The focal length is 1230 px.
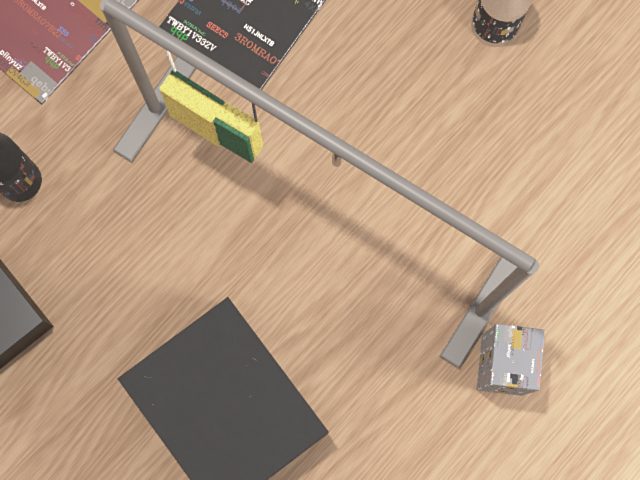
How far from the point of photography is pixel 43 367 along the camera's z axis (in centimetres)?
161.6

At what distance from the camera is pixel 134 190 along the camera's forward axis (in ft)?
5.443

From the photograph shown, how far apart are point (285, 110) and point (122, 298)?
48.1cm

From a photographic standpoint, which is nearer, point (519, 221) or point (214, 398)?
point (214, 398)

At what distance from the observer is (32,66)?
167.7 centimetres

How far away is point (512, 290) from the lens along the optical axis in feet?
4.482

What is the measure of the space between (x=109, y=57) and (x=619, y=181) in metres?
0.718

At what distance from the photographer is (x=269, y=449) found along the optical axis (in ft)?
4.925

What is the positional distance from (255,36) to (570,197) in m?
0.482

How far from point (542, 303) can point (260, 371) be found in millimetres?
395

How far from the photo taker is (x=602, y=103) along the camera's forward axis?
1.683 metres

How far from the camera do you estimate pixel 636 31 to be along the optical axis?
1.701 metres

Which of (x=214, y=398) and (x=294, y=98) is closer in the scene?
(x=214, y=398)

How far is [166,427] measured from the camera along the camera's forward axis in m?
1.505

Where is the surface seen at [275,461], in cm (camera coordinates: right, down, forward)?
(-5.4, 27.0, 149.9)

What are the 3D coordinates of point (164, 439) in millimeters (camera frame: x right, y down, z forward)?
(-190, 244, 1503)
